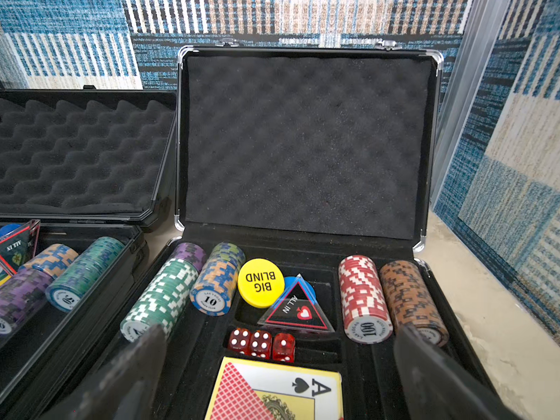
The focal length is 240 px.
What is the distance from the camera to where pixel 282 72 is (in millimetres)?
281

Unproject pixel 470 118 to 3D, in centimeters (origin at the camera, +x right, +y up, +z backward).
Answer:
(32.3, 14.4, -39.5)

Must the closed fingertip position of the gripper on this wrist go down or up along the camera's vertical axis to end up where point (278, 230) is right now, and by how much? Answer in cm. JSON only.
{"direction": "up", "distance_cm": 2.6}

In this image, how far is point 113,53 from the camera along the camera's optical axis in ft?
1.361

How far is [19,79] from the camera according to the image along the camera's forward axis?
0.439 m

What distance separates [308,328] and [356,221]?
0.133 metres

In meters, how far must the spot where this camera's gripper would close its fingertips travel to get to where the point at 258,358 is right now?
0.119

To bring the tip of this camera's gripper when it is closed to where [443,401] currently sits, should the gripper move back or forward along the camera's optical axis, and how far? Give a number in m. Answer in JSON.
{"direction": "back", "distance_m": 0.028}

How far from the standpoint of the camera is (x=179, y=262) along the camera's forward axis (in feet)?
0.799

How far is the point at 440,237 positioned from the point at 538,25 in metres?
0.270

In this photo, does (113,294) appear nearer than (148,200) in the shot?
Yes

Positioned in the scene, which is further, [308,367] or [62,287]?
[62,287]

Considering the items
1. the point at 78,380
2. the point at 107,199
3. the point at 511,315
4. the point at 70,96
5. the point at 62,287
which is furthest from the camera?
the point at 70,96

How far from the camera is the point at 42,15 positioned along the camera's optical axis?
0.391 m

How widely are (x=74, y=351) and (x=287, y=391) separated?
0.176 metres

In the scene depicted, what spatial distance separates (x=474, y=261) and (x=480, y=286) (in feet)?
0.142

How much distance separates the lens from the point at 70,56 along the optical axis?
418 millimetres

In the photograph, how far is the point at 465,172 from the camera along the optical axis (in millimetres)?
406

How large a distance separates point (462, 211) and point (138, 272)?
51.1 centimetres

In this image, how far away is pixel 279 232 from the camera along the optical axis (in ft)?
0.979

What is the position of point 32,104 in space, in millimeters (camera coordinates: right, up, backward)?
(-400, 159, -384)

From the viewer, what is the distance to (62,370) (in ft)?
0.600

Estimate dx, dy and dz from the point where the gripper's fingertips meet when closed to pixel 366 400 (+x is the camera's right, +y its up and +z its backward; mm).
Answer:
(62, -79, -76)

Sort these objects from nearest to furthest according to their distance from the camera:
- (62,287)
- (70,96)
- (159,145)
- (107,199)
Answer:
(62,287), (107,199), (159,145), (70,96)

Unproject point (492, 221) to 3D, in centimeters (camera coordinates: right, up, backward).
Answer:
(31.9, -1.6, -35.1)

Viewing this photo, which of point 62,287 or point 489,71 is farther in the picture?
point 489,71

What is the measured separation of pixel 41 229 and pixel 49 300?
0.341 feet
